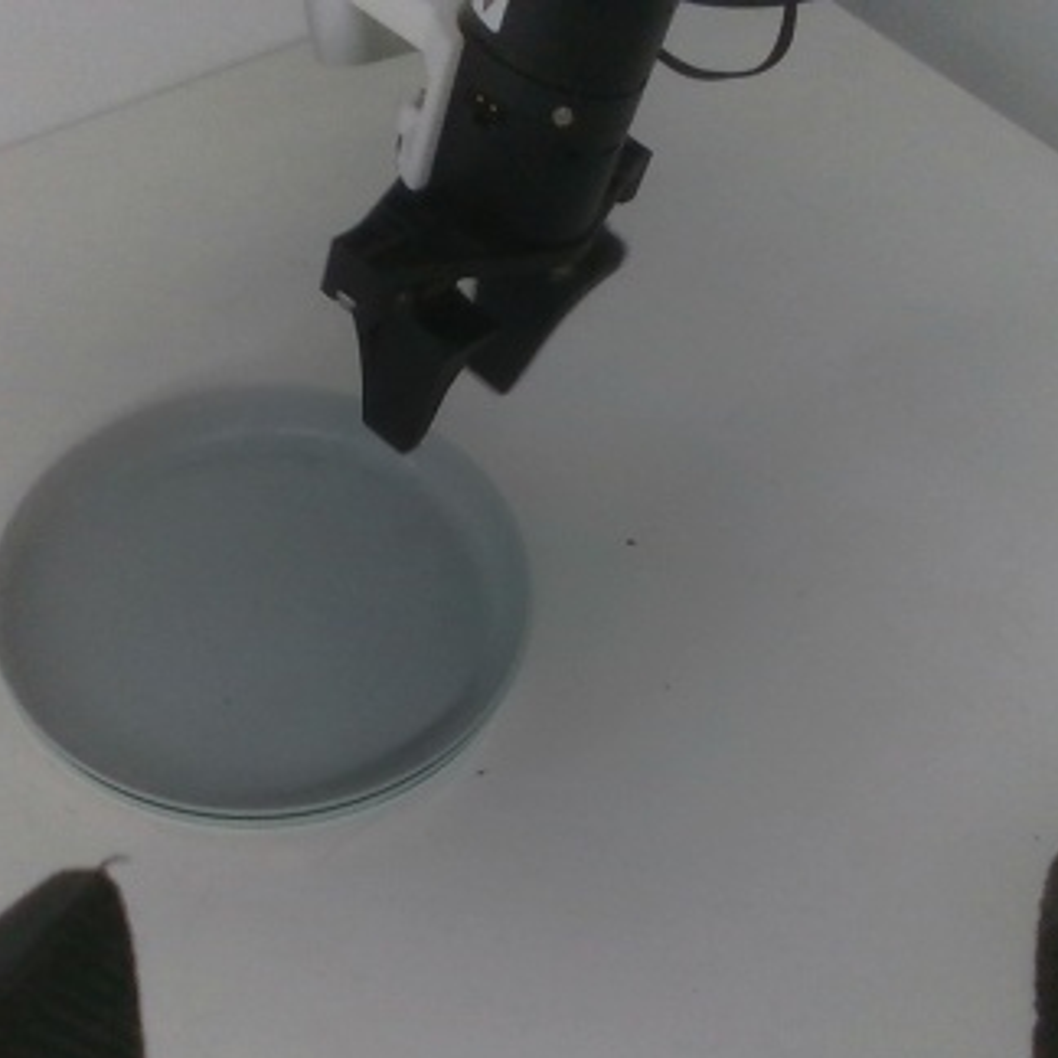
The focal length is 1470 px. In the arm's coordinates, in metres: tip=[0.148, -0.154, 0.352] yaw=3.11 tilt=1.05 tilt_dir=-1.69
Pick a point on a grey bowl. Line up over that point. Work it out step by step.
Grey bowl: at (253, 605)
Spot straight below the gripper: below the picture
Error right in the picture ≈ -0.063 m
Error up in the picture ≈ 0.283 m
Picture right, in the arm's axes = (cos(yaw), sin(yaw)) = (cos(3.11), sin(3.11)) = (-1.000, 0.032)
Picture up, in the arm's axes = (-sin(yaw), cos(yaw)) = (-0.032, -1.000)
Move = error right · picture right + error up · picture up = -0.063 · (-1.000, 0.032) + 0.283 · (-0.032, -1.000) = (0.054, -0.285) m
Target = tip + move = (0.148, -0.154) + (0.054, -0.285) = (0.202, -0.439) m
Length of the move = √(0.054² + (-0.285)²) = 0.290 m
Already lined up (within 0.02 m)? 0.290 ≥ 0.02, so no
